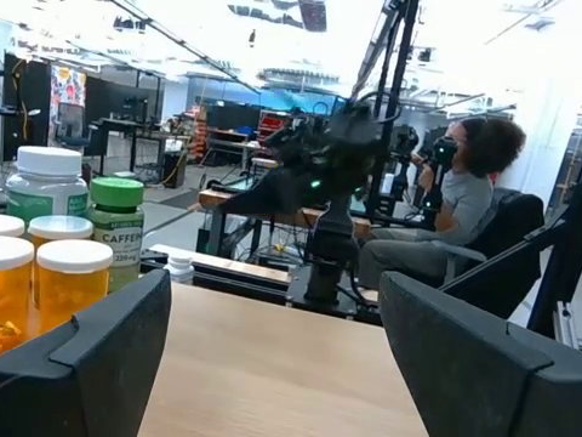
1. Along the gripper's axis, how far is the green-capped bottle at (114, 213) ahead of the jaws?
215 mm
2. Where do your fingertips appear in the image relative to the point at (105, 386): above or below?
above
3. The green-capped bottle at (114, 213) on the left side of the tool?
yes
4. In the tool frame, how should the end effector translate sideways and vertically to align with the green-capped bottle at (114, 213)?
left 122 mm, then down 50 mm
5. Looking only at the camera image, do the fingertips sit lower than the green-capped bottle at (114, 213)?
yes
